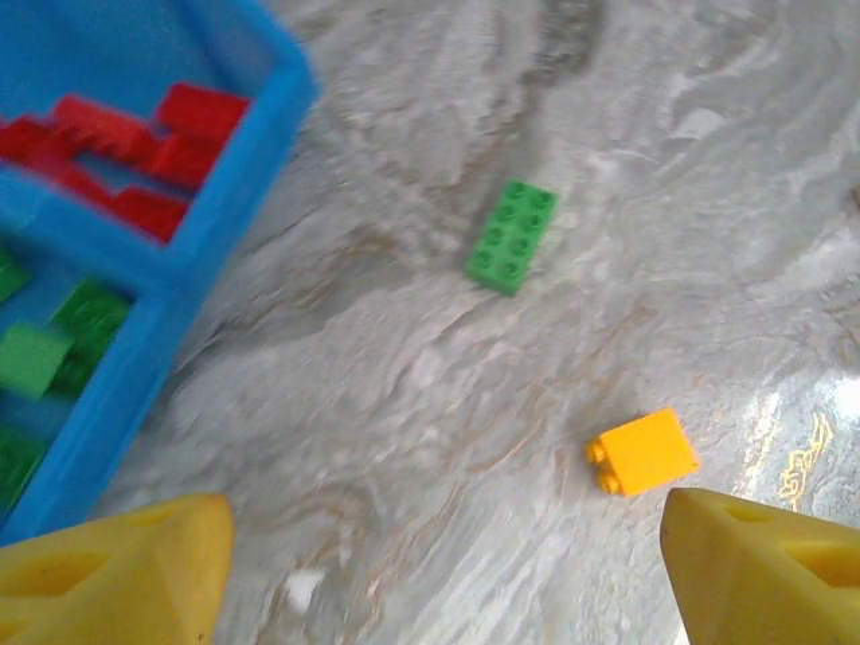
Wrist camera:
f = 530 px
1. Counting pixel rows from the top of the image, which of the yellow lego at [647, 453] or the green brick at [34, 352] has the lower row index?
the green brick
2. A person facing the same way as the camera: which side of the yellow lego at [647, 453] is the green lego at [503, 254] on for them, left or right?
left
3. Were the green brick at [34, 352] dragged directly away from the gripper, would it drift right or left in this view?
left
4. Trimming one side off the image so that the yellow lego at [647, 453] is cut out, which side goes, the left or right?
right
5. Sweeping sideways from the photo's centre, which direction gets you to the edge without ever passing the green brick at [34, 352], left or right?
right
